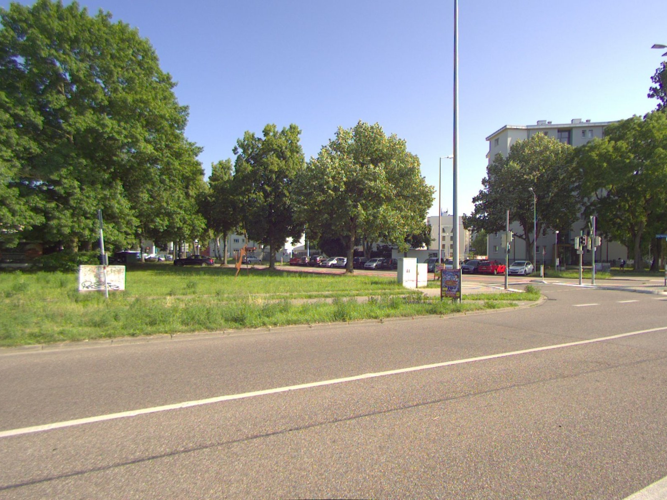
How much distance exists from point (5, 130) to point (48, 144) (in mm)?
3440

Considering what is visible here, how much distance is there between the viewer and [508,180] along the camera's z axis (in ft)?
183

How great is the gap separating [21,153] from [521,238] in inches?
2694

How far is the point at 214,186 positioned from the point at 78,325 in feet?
112

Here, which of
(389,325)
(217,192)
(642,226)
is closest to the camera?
(389,325)

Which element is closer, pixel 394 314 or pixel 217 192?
pixel 394 314

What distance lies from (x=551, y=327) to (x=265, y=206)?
31350mm

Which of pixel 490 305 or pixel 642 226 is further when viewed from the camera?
pixel 642 226

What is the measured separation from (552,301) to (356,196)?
17136 millimetres

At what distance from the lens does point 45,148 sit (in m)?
32.2

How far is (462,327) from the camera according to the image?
896 cm

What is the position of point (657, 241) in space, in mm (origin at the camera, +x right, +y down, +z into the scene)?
(50115, -1185, 63514)

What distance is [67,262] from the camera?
32.7 metres

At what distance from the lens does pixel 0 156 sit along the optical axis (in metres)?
29.5

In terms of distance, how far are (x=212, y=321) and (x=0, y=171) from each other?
93.9 ft

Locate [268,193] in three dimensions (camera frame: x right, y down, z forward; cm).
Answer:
(-599, -496, 3799)

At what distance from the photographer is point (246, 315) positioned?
8988 millimetres

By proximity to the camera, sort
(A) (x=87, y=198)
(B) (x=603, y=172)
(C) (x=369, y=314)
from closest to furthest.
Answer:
(C) (x=369, y=314), (A) (x=87, y=198), (B) (x=603, y=172)

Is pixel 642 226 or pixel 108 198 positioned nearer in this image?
pixel 108 198

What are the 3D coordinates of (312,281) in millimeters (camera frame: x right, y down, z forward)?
(-1116, 1605, 21767)

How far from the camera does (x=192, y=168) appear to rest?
42.6 m

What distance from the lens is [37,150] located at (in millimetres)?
30359

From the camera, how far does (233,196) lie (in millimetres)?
44790
